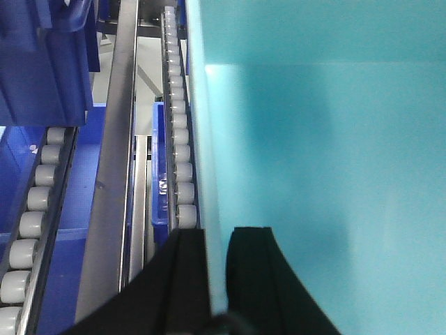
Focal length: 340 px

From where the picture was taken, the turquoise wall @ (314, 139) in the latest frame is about 21.0 centimeters away.
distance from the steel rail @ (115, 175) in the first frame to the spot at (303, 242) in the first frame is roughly 28.0 centimeters
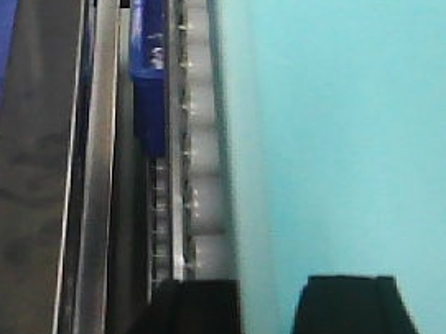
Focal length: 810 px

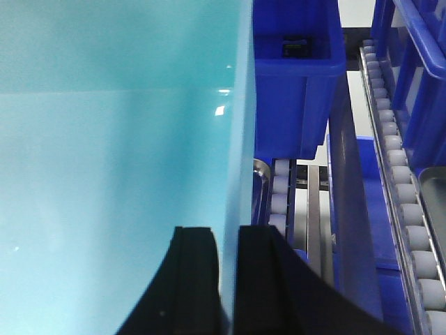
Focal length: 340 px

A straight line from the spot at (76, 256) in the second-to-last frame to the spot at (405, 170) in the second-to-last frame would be 19.0 centimeters long.
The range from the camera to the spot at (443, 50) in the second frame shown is 21.7 centimeters.
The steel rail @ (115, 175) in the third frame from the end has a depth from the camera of 42.0 centimeters.
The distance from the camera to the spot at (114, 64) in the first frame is 56.5 centimeters.
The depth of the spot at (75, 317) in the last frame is 20.5 centimeters.
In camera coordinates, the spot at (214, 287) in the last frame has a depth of 8.6 centimeters.
